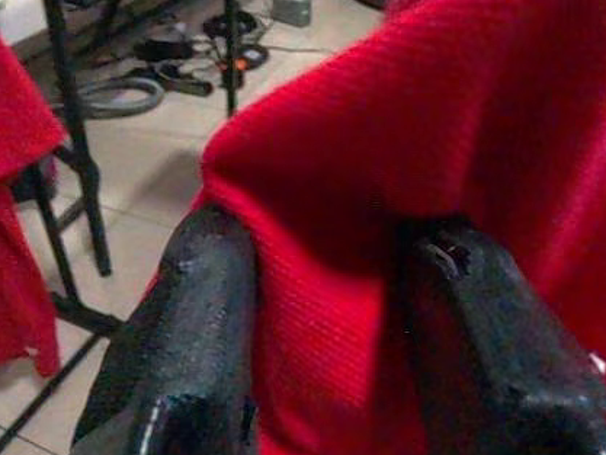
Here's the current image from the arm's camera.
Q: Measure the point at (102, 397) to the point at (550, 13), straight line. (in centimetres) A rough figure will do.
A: 6 cm
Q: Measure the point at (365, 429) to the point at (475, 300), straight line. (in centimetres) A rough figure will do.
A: 4 cm
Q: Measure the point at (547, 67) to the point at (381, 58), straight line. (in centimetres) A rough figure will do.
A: 2 cm
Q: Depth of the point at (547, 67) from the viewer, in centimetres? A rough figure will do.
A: 7 cm
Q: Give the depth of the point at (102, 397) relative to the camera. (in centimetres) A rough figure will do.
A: 6 cm
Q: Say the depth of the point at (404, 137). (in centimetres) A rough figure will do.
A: 7 cm
